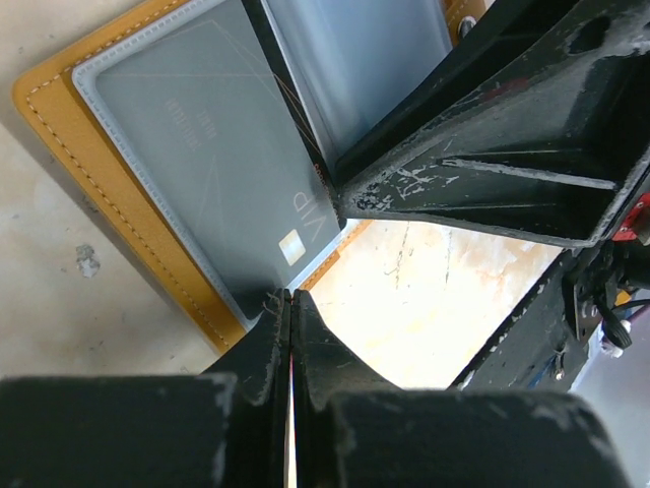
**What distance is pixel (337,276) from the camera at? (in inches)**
6.9

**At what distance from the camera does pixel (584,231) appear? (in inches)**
5.6

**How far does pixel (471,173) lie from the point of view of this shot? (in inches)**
5.5

